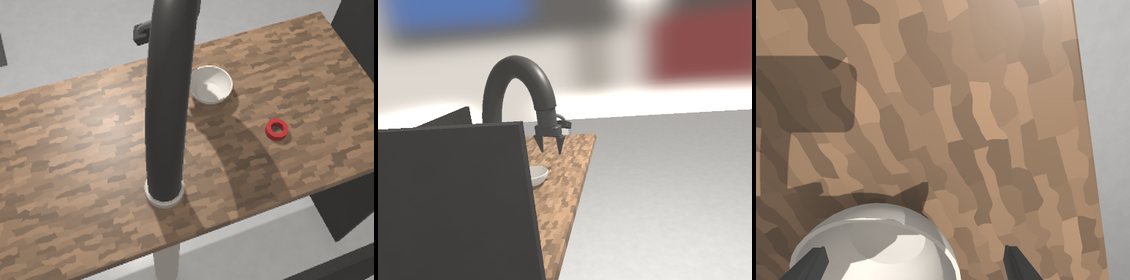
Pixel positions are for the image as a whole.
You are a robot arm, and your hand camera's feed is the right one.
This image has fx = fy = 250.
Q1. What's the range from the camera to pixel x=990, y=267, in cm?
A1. Pixel x=990, y=267 sits about 22.5 cm away.

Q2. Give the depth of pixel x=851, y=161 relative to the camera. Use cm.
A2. Pixel x=851, y=161 sits about 17.7 cm away.

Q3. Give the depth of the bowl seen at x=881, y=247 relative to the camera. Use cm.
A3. The bowl seen at x=881, y=247 sits about 20.9 cm away.

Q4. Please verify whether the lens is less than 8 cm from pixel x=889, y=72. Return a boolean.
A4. False

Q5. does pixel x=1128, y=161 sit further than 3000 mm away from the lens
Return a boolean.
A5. False

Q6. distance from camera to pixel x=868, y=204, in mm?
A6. Roughly 165 mm.

